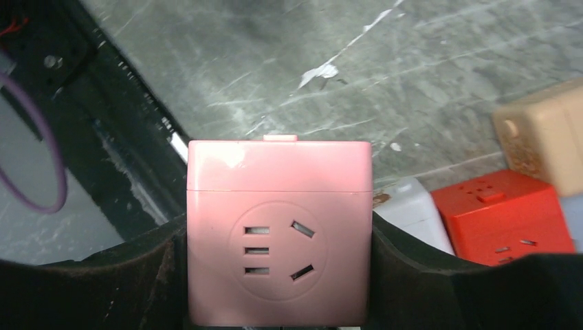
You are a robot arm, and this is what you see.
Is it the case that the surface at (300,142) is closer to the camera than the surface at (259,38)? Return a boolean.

true

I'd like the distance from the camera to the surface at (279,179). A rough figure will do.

That's 10 centimeters.

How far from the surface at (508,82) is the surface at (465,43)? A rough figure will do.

4 centimeters or so.

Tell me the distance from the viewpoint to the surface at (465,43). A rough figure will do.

Estimated at 21 centimeters.

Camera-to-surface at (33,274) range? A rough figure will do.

Looks like 4 centimeters.

